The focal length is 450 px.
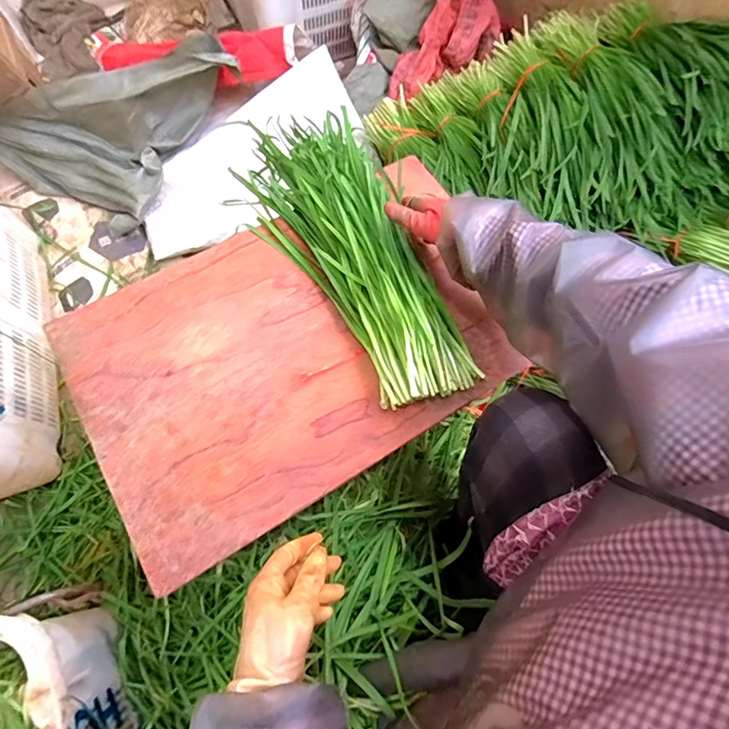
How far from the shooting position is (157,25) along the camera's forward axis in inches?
50.43

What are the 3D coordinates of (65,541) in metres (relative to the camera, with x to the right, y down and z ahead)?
(-0.554, 0.327, 0.830)

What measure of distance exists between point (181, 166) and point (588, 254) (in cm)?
103.2

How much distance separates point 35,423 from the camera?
0.836 m

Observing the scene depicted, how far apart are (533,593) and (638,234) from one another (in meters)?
0.742

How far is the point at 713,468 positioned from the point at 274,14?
4.406 feet

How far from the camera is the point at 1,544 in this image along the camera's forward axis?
2.783 ft

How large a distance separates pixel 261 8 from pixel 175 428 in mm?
1113

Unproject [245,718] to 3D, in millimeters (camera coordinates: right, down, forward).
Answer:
(-82, 243, 307)

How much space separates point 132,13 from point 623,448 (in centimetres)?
168.7

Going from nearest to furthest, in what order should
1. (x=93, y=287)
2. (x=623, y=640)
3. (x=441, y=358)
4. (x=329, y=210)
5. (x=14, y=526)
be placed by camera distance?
(x=623, y=640), (x=441, y=358), (x=329, y=210), (x=14, y=526), (x=93, y=287)

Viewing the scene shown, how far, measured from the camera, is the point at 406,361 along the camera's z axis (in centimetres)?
52.5

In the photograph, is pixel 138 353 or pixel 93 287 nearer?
pixel 138 353

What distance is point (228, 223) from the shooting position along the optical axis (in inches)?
41.20

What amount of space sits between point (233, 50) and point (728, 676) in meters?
1.327

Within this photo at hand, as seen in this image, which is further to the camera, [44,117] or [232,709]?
[44,117]

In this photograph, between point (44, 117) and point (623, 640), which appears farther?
point (44, 117)

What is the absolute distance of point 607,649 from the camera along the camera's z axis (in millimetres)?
250

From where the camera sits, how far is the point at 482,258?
0.484 meters

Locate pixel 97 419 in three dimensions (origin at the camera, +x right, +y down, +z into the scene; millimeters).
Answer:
(-325, 67, 546)

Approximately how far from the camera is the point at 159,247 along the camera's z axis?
1.027 metres

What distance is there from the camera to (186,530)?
50.7cm

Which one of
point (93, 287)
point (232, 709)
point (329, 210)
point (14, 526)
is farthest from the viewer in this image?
point (93, 287)
